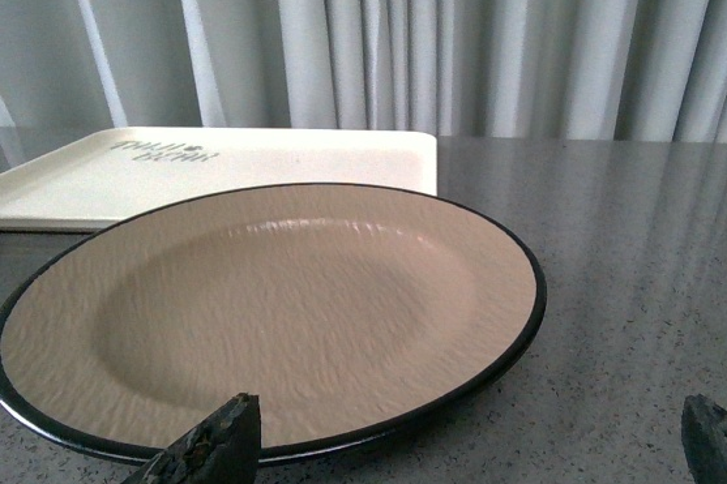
1. In this wrist-cam shot, is the plate at [358, 305] on the left or the right side of the fingers?
left
2. Along the approach direction, how far is the plate at [358, 305] past the fingertips?
147 millimeters
